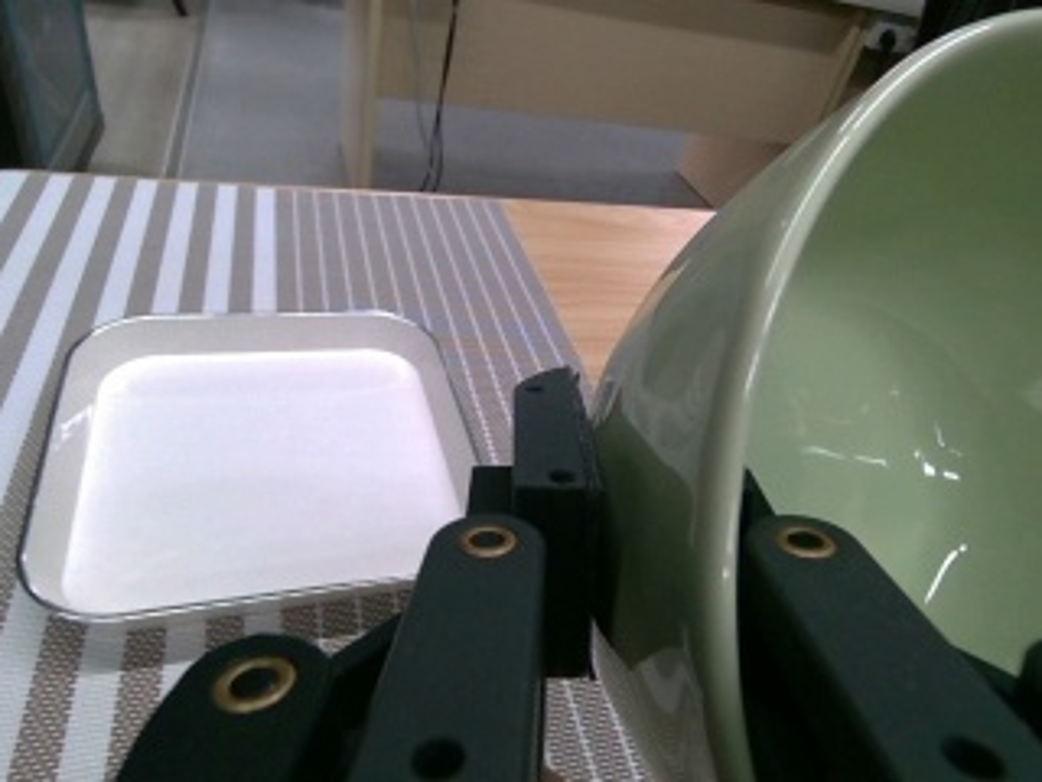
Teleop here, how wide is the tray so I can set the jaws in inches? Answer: 6.0 inches
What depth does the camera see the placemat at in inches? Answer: 7.8 inches
